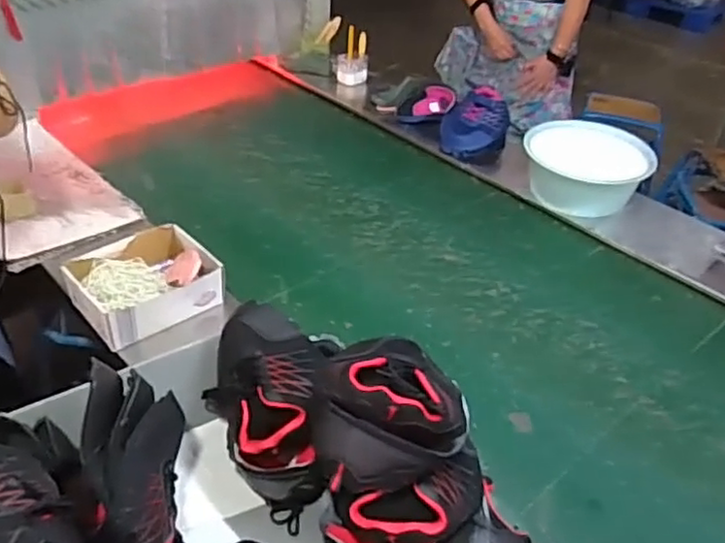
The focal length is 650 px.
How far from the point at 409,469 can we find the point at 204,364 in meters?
0.396

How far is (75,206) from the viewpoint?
149.7 cm

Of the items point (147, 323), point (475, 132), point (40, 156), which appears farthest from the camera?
point (475, 132)

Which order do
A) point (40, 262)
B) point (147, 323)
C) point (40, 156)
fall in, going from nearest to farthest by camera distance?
1. point (147, 323)
2. point (40, 262)
3. point (40, 156)

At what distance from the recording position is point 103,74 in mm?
1880

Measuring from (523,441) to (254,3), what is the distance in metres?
1.678

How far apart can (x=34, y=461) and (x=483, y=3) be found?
84.23 inches

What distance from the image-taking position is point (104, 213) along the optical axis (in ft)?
4.887

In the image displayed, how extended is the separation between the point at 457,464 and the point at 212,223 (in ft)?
3.043

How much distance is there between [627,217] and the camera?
5.282 ft

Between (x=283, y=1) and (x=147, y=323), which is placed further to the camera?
(x=283, y=1)

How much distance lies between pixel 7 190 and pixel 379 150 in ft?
3.224

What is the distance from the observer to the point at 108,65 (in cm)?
187.4

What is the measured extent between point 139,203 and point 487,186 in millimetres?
897

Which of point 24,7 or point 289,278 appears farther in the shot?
point 24,7

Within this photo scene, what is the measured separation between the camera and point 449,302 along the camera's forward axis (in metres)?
1.340

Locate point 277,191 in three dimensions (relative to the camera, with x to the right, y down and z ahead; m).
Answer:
(-0.220, -0.207, 1.674)

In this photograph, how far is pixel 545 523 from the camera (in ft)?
3.222

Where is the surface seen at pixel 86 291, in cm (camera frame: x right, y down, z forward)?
(-50.1, 3.6, 117.9)

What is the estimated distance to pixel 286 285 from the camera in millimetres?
1364

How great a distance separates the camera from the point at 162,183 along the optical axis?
1671 millimetres

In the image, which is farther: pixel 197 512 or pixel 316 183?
pixel 316 183

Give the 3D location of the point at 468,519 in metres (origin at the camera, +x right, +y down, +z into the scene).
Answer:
(0.130, 0.305, 0.799)
